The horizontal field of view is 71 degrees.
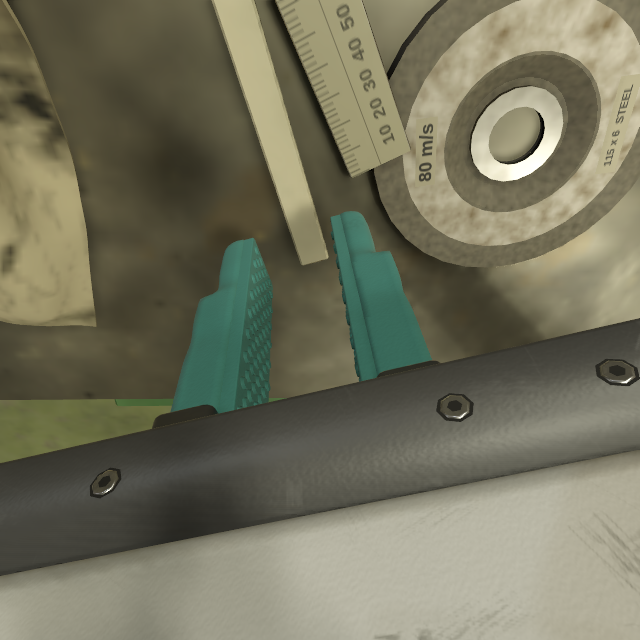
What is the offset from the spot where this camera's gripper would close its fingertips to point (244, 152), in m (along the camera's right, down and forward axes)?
(-0.023, -0.044, 0.027)

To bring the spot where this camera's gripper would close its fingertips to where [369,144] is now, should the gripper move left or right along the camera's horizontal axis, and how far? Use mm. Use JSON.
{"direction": "right", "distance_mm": 25}

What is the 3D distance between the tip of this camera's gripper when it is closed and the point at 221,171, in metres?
0.059

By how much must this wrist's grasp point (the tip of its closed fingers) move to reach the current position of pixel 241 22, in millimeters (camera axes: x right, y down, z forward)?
(-19, -74, -4)

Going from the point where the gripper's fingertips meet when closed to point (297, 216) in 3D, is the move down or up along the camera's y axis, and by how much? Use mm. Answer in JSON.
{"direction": "up", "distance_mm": 21}

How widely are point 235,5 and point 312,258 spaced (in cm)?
9.7

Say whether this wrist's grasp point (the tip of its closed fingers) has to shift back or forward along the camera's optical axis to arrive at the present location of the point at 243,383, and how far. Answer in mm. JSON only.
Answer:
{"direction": "back", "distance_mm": 55}

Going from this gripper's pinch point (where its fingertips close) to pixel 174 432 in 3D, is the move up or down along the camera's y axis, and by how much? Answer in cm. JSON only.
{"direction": "down", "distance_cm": 4.0}

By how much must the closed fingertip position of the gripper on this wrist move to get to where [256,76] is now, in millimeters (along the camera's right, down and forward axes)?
(-15, -62, 6)

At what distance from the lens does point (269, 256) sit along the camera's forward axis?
20.8 centimetres

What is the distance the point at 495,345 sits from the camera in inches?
9.90

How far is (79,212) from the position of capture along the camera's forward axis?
186 millimetres

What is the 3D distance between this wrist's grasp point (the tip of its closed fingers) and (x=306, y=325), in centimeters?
8.7

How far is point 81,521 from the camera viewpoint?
2.39 inches

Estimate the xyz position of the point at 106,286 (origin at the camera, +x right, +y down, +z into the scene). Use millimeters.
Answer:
(-100, -16, 212)

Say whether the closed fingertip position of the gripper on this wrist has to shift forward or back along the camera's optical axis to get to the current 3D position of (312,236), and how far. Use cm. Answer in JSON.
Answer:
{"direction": "forward", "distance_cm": 4.5}

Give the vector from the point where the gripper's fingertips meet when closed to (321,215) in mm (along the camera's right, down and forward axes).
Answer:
(7, -23, 46)

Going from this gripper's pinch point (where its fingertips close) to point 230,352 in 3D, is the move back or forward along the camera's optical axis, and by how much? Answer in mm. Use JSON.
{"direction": "back", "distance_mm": 48}
